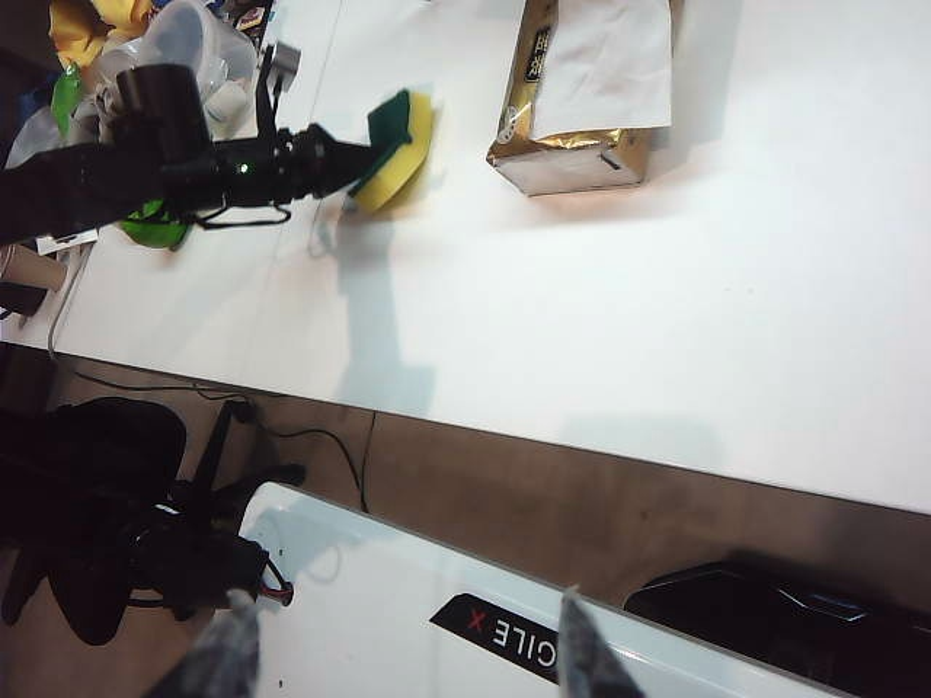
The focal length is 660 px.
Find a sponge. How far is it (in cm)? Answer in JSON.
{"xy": [402, 122], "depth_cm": 59.1}
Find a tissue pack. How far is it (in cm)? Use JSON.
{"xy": [579, 159], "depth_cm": 41.7}
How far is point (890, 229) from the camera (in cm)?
32.6
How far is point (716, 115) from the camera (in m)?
0.408
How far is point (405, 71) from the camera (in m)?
0.653
